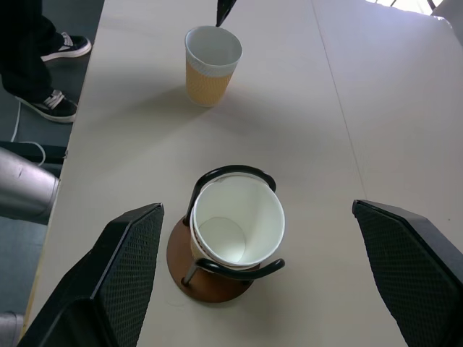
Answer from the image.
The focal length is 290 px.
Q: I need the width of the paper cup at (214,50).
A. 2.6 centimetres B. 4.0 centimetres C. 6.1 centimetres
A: C. 6.1 centimetres
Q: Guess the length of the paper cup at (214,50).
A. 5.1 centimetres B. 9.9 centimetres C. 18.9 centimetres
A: B. 9.9 centimetres
